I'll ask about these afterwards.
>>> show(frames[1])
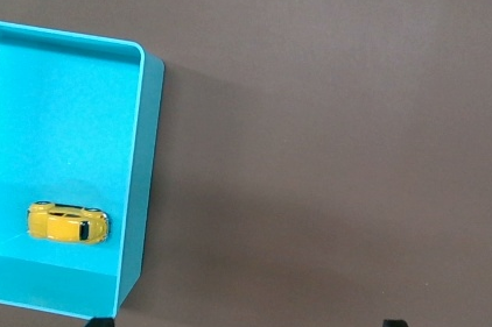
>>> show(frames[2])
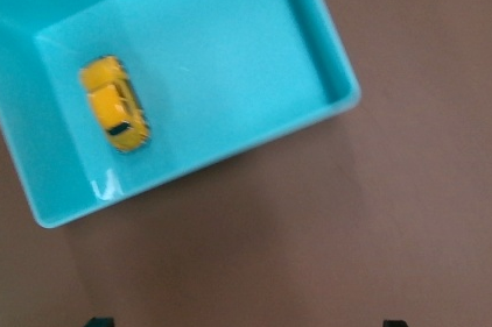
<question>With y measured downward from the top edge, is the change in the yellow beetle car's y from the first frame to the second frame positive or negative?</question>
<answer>negative</answer>
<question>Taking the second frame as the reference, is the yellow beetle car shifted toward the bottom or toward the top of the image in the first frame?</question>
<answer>toward the bottom</answer>
